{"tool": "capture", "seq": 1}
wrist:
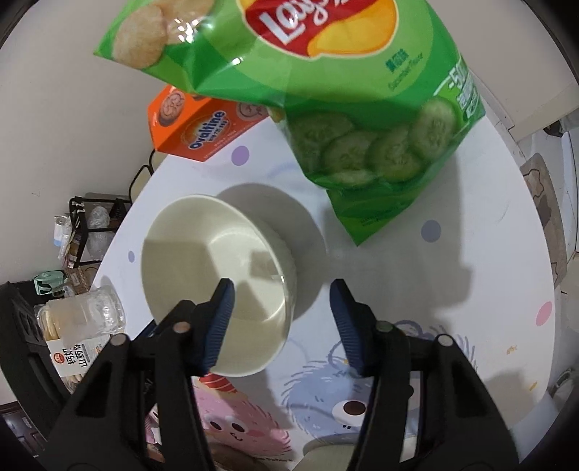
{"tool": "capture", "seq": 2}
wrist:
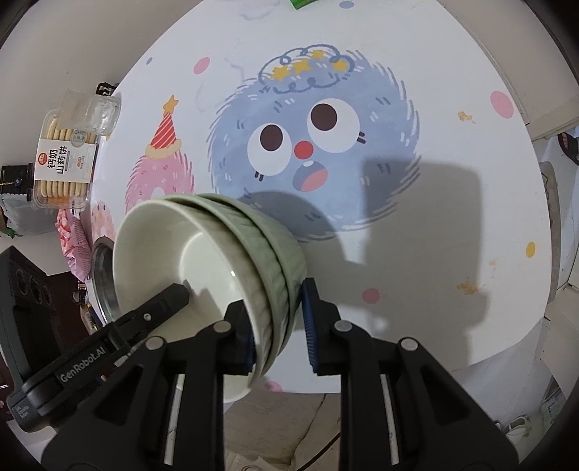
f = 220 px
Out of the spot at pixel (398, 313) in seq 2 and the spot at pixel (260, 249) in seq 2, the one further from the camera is the spot at pixel (398, 313) in seq 2.
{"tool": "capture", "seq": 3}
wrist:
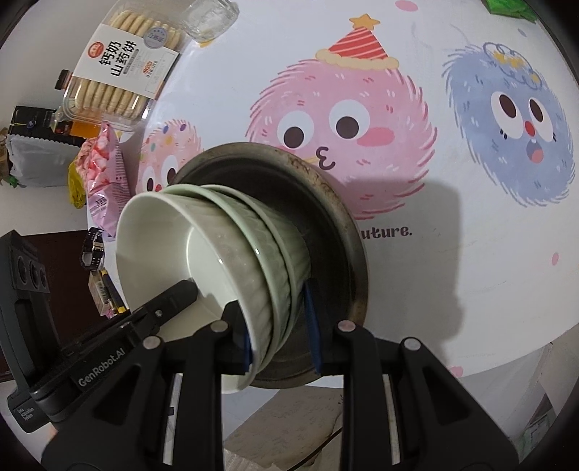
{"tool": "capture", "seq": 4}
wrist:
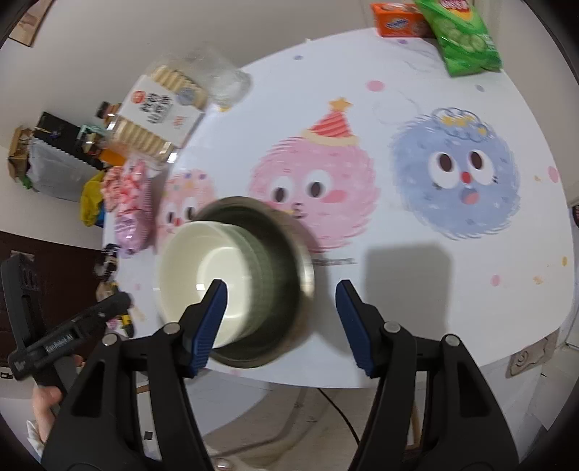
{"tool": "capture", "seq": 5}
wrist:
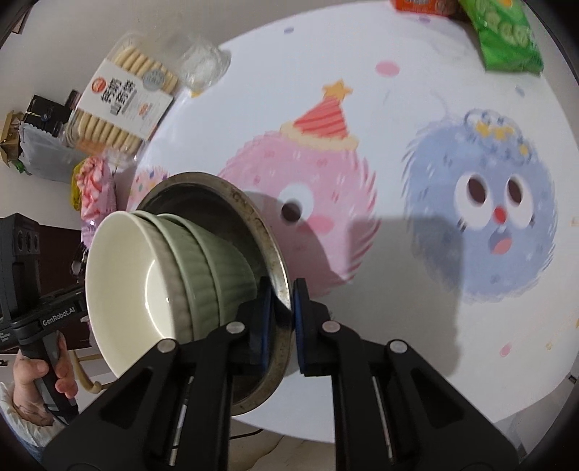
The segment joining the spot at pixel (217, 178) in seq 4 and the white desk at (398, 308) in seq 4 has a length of 12 inches.
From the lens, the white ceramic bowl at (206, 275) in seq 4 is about 9 inches away.
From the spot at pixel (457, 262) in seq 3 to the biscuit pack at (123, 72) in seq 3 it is 17 inches.
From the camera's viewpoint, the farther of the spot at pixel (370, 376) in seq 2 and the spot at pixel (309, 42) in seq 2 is the spot at pixel (309, 42) in seq 2.
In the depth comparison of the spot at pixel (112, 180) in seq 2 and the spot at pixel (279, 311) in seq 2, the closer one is the spot at pixel (279, 311) in seq 2.
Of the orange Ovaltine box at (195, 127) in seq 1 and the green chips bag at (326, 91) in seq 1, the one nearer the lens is the green chips bag.
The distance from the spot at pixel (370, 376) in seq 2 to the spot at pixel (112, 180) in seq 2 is 16 inches.
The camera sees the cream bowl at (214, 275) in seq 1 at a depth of 7 inches.
